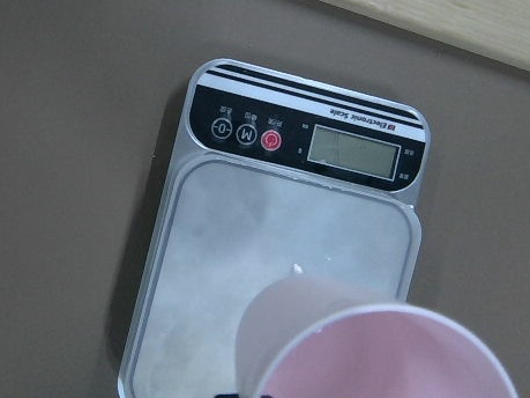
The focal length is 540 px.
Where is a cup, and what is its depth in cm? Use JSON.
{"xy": [378, 365], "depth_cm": 22.1}
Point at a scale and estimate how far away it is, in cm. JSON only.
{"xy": [217, 259], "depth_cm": 28.6}
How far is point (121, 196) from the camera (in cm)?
31.4
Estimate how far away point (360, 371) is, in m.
0.225
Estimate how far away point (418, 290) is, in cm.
34.2
